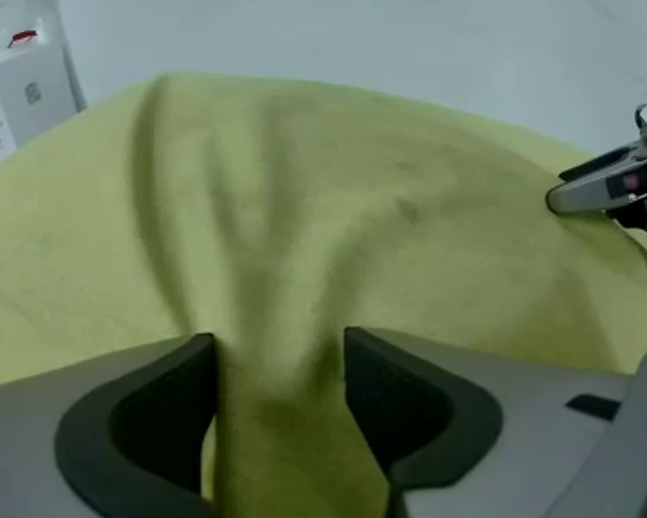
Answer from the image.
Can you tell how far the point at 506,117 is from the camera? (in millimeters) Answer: The camera is 565 mm from the point at 506,117.
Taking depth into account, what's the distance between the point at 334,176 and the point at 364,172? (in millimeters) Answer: About 27 mm.
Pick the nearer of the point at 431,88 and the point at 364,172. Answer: The point at 364,172 is nearer.
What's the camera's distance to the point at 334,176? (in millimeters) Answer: Roughly 198 mm.
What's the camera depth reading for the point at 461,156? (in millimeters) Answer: 268 mm or so.
